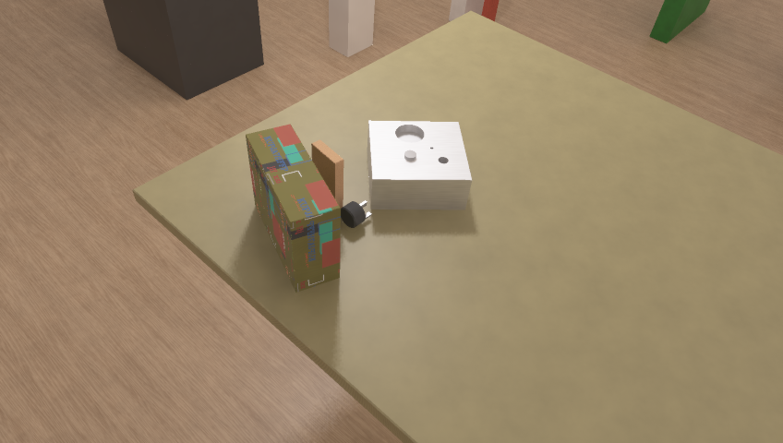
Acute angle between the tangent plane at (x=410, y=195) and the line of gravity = 0 deg
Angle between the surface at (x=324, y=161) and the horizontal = 89 deg
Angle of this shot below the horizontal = 46 deg
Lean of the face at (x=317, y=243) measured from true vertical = 0 deg
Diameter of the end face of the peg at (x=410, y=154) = 2 cm
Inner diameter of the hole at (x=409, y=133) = 5 cm
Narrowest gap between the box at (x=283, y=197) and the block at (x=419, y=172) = 11 cm
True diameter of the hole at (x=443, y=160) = 2 cm
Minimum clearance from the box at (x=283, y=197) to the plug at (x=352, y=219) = 5 cm
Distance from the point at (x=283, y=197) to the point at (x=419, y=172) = 27 cm
